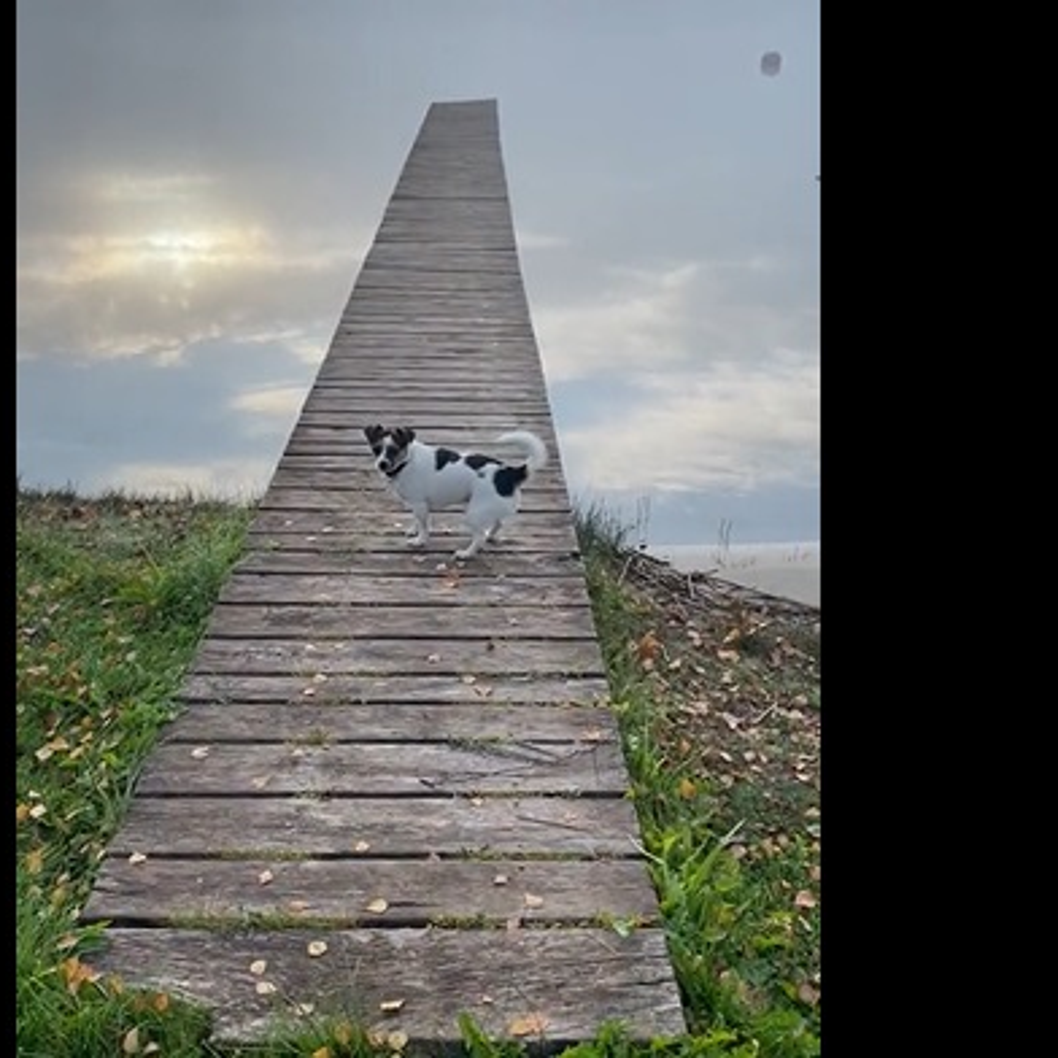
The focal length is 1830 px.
the wooden plank near column 411, row 978 longest visible dimension: 1.26 m.
the wooden plank near column 411, row 978 depth estimate: 3.96 m.
